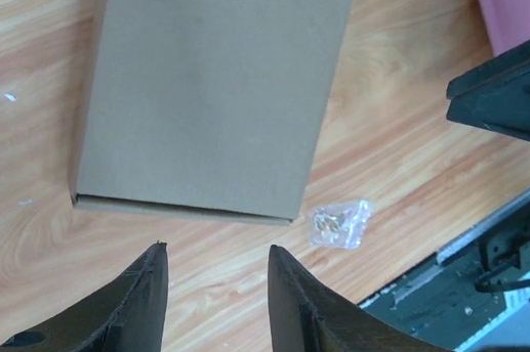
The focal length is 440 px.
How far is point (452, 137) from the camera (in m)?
0.356
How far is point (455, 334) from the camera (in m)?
0.425
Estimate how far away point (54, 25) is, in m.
0.222
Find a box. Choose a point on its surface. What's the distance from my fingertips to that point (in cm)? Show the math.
Where the fingertips would meet: at (217, 253), depth ≈ 14.9 cm
Box: at (220, 26), depth ≈ 22.2 cm
Ahead = object depth - fingertip depth = 22.2 - 14.9 = 7.3 cm
Right of the fingertips ≈ 0.1 cm
Down from the fingertips ≈ -10.6 cm
Straight-line distance = √(ahead² + right² + down²) = √(7.3² + 0.1² + (-10.6)²) = 12.9 cm
